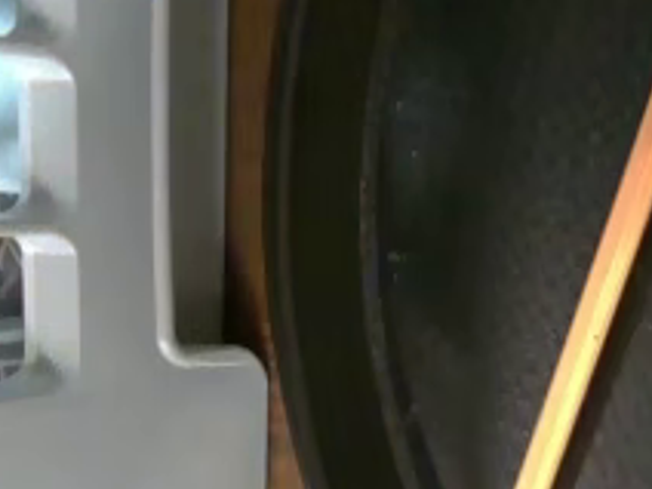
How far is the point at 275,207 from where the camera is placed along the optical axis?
0.833ft

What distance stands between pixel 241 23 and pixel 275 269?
7.2 centimetres

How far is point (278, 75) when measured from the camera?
9.81 inches

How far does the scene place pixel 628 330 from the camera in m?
0.207

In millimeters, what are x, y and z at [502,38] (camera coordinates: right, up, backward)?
(40, 46, -227)

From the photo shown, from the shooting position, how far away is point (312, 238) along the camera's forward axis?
254 millimetres

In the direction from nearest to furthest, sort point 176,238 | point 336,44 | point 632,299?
point 632,299
point 336,44
point 176,238

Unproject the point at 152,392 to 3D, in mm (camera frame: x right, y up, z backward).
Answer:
(-44, -38, -264)

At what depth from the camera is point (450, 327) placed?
0.793 feet

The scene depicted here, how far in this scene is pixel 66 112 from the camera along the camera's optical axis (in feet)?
0.795

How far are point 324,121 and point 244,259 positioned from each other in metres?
0.054

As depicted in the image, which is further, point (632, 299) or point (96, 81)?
point (96, 81)

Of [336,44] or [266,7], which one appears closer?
[336,44]

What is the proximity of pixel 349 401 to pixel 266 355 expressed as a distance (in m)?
0.040

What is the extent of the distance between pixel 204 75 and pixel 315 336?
76 millimetres

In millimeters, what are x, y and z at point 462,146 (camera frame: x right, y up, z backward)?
(33, 23, -236)

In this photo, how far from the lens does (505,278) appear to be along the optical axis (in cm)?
22.9

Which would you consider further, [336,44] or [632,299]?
[336,44]

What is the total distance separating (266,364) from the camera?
0.942ft

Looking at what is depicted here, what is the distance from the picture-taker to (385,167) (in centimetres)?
25.4

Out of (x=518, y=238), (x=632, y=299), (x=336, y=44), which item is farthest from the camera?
(x=336, y=44)

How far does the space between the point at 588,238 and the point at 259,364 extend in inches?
4.34

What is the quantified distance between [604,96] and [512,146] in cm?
2.5
